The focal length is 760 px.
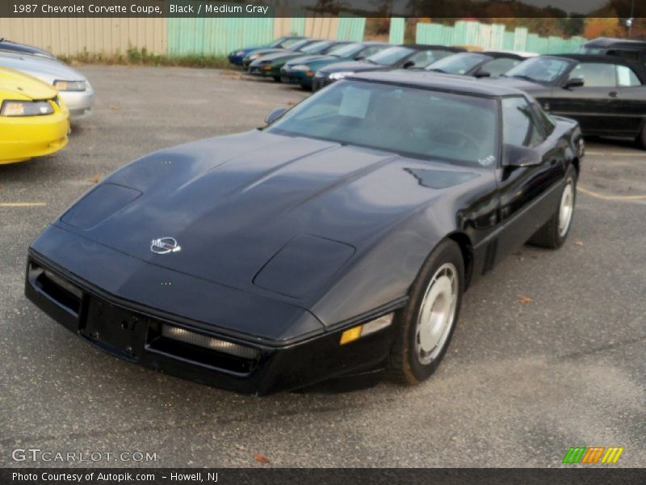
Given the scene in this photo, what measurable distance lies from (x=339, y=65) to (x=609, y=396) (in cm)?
1211

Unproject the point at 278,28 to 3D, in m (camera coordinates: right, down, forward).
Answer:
(-1.62, -7.85, 28.06)

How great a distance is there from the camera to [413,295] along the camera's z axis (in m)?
3.42

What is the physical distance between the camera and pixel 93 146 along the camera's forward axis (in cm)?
920

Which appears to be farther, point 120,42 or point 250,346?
point 120,42

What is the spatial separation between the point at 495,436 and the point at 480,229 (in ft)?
4.14

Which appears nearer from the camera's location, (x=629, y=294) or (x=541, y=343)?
(x=541, y=343)

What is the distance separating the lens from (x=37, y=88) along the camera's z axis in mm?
7270

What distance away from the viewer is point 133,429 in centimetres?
315

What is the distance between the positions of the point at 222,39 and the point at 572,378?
80.8ft

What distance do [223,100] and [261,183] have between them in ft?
37.2

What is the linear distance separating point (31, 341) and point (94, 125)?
7.32 metres

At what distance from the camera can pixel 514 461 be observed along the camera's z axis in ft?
10.4

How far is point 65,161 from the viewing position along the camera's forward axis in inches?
324

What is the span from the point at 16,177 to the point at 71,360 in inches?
165

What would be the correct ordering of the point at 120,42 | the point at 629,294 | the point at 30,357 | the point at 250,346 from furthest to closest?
1. the point at 120,42
2. the point at 629,294
3. the point at 30,357
4. the point at 250,346

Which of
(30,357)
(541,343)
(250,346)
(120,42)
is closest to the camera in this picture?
(250,346)

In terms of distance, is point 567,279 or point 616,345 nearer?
point 616,345

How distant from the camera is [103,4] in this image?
24984 millimetres

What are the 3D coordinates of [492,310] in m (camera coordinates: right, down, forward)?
(1.08, 0.43, 4.85)

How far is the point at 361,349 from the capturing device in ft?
10.6

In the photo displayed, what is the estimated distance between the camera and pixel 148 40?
25.4 m

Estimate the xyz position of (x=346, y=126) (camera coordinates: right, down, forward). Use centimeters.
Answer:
(15, -75, 494)
